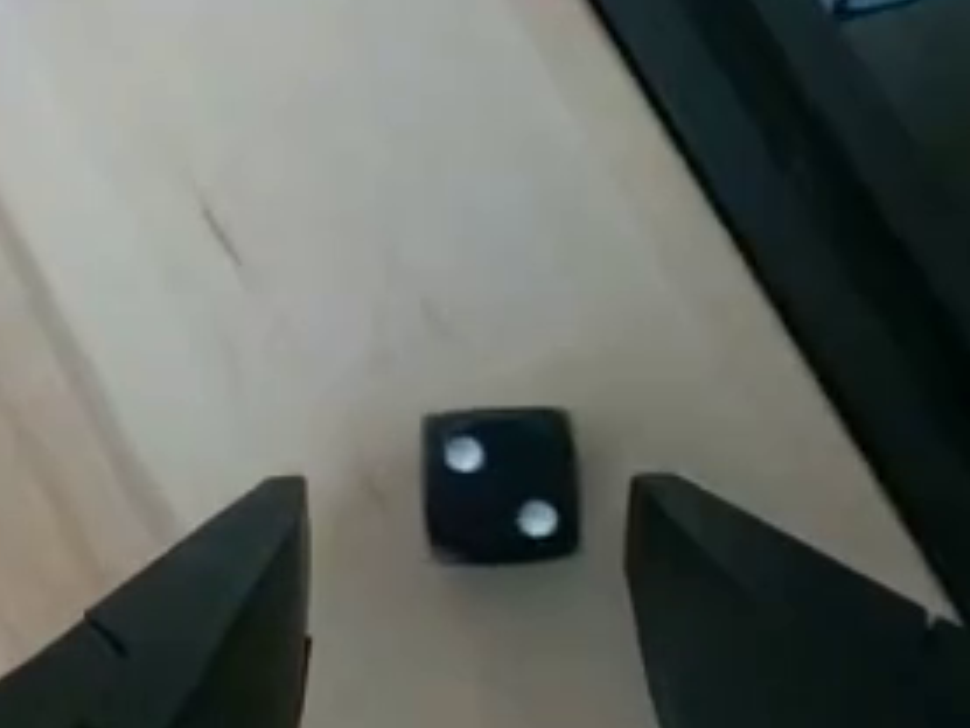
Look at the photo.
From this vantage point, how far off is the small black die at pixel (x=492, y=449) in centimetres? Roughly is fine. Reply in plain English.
About 11cm.
